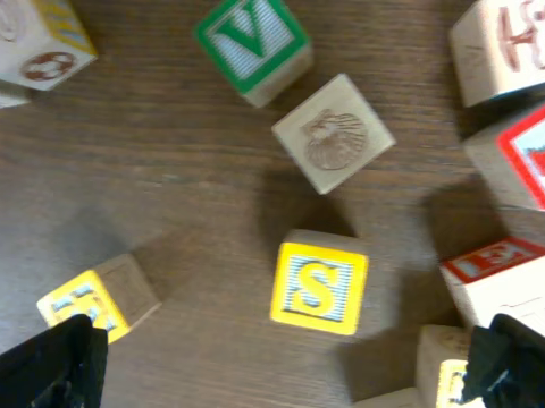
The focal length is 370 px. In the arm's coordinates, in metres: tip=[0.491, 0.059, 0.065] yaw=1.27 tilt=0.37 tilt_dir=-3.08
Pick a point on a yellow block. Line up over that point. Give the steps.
Yellow block: at (320, 272)
Going straight down, the gripper lands at: (284, 287)
Error right in the picture ~ 0.014 m
Error up in the picture ~ 0.006 m
Picture right, in the arm's axes = (cos(yaw), sin(yaw)) = (cos(1.27), sin(1.27)) = (0.296, 0.955)
Picture up, in the arm's axes = (-sin(yaw), cos(yaw)) = (-0.955, 0.296)
Move = error right * picture right + error up * picture up = 0.014 * (0.296, 0.955) + 0.006 * (-0.955, 0.296) = (-0.002, 0.015) m
New position = tip + move = (0.491, 0.059) + (-0.002, 0.015) = (0.489, 0.074) m
Distance to move = sqrt((-0.002)**2 + 0.015**2) = 0.015 m
Lined up before the move (within 0.02 m)? 0.015 < 0.02, so yes
